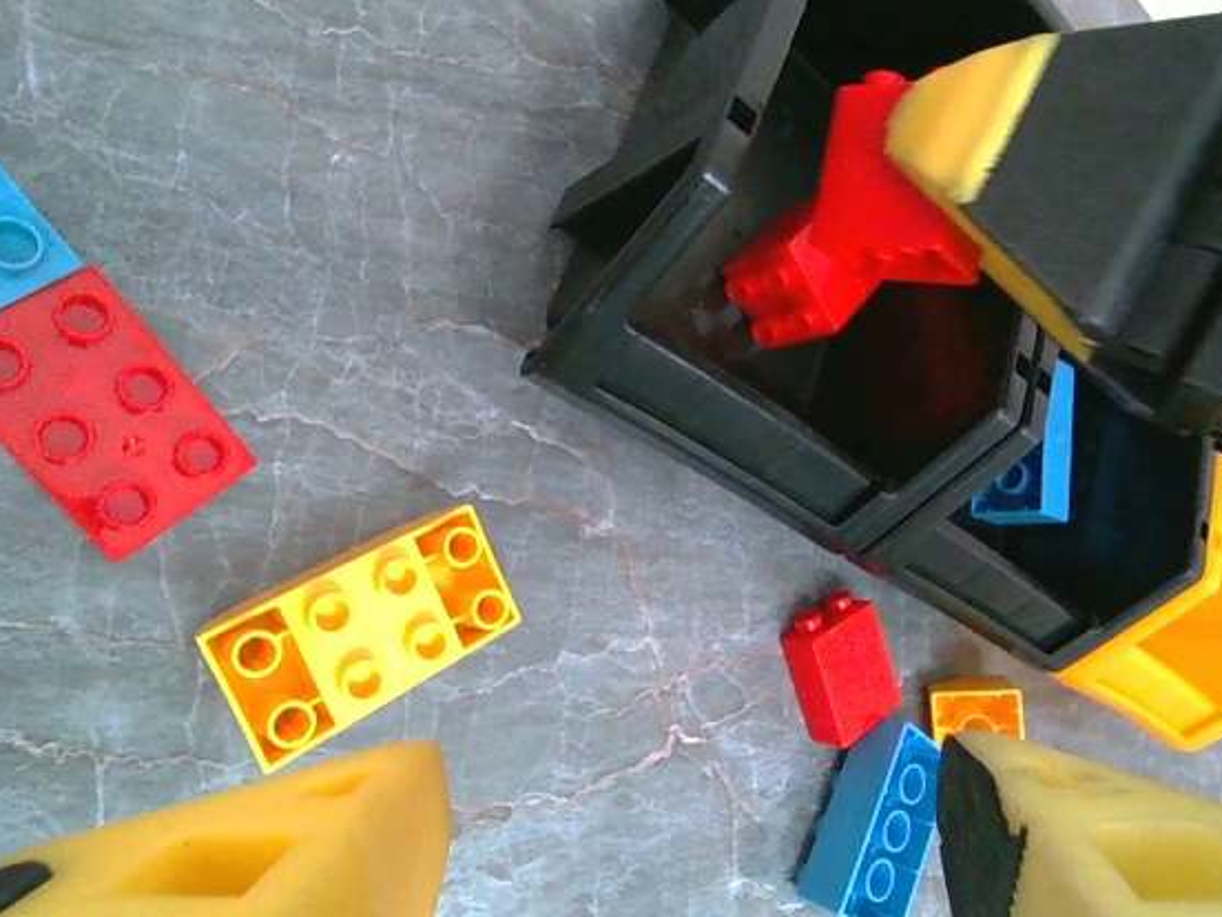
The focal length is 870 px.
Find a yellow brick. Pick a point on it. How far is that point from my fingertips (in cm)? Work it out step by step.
Where the fingertips would meet: at (688, 781), depth ≈ 9.4 cm
Yellow brick: at (361, 634), depth ≈ 18.7 cm
Ahead = object depth − fingertip depth = 18.7 − 9.4 = 9.3 cm
Right of the fingertips ≈ -6.9 cm
Down from the fingertips ≈ 0.3 cm
Total distance = √(ahead² + right² + down²) = √(9.3² + (-6.9)² + 0.3²) = 11.6 cm
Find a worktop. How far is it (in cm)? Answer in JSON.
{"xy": [315, 191], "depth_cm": 20.9}
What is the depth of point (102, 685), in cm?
17.5
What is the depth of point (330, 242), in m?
0.21
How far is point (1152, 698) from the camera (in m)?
0.36
